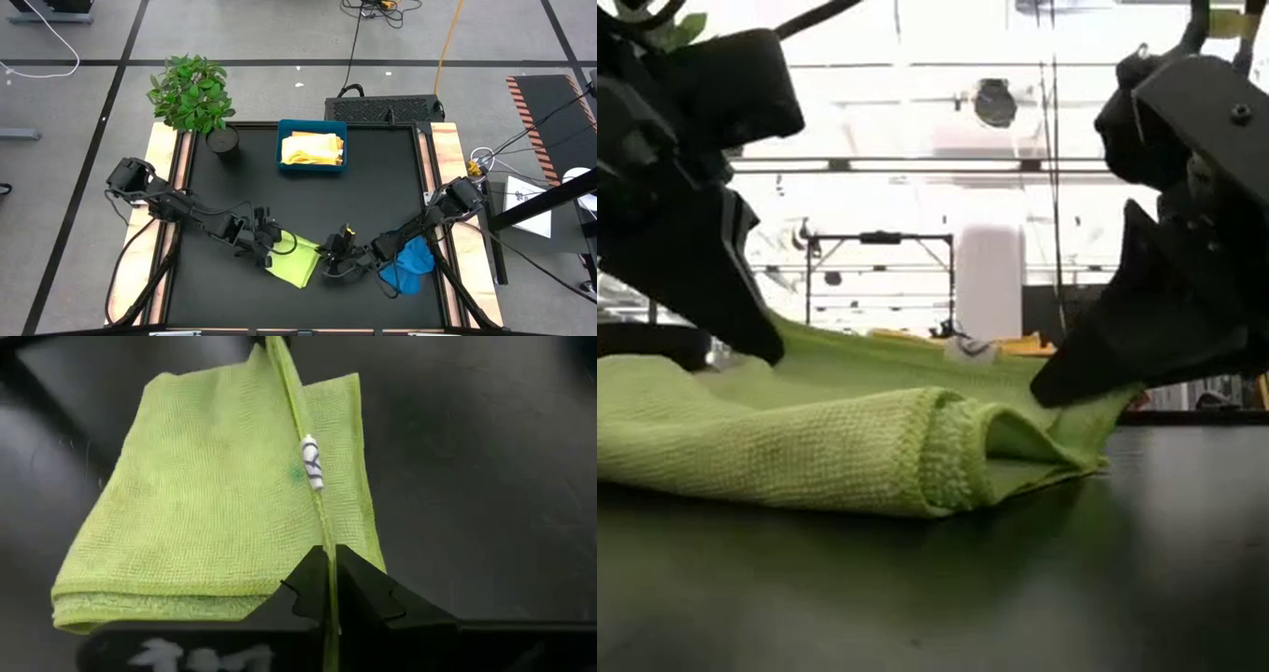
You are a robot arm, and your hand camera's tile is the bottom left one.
distance from camera to the small white tag at <313, 461> = 13.6 cm
the spot at pixel <188, 581> depth beyond the spot at pixel <318, 575> = 4.7 cm
depth of the spot at pixel <174, 558> = 13.4 cm
the spot at pixel <420, 593> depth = 12.4 cm
depth reading for the spot at pixel <539, 582> = 11.8 cm
